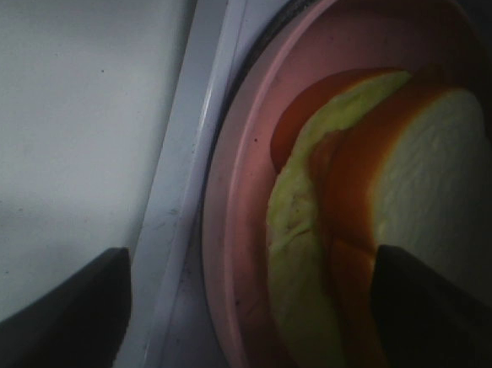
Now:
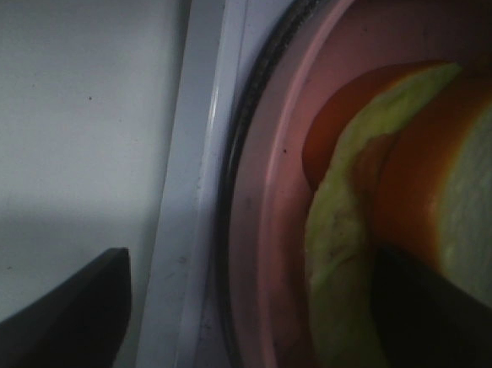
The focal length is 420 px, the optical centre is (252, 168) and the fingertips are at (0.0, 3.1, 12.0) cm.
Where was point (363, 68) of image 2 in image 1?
[328, 71]
